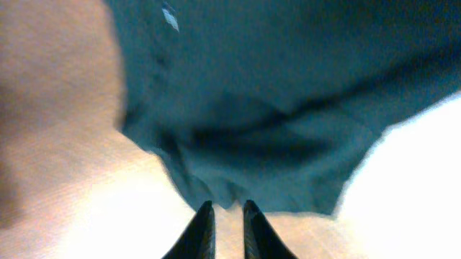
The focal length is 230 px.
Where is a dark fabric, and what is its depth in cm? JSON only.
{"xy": [271, 88], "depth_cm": 17.7}
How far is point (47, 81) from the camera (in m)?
0.17
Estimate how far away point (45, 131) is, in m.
0.18
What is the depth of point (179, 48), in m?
0.17
